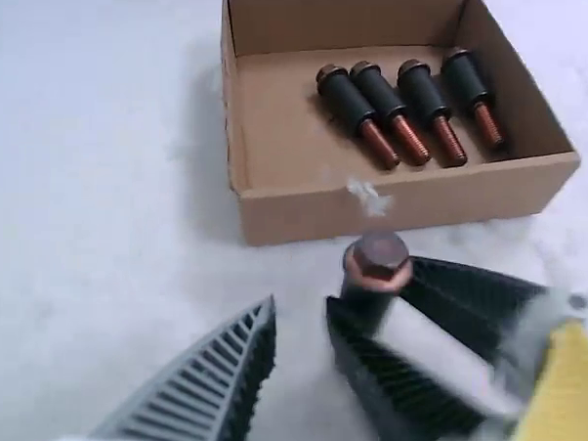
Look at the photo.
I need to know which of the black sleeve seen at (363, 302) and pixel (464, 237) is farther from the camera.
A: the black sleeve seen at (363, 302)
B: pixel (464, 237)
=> B
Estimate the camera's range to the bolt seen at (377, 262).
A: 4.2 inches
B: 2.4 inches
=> A
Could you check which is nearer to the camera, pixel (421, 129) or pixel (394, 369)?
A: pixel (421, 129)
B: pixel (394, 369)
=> B
